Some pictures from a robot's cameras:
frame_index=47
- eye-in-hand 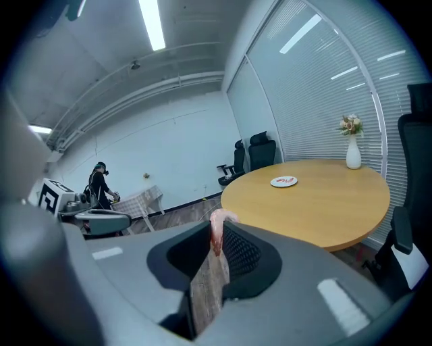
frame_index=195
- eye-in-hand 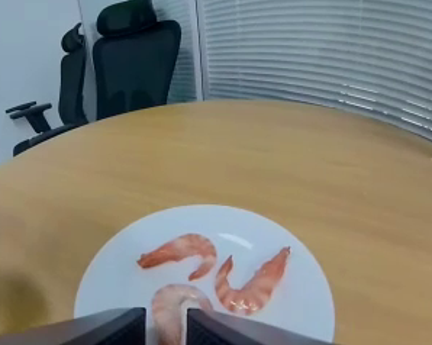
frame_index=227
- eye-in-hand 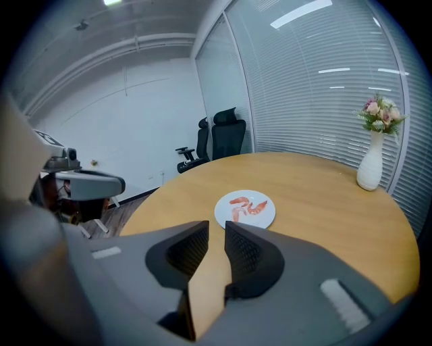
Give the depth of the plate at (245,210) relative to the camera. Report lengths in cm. 24
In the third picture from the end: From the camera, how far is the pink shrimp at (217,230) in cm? 10
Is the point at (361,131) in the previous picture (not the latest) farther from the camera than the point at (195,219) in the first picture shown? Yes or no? No
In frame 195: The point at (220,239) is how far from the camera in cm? 15
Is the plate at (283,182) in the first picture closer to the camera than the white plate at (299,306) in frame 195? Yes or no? No
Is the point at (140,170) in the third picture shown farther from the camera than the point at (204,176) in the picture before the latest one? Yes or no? Yes
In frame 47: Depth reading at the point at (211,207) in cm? 203
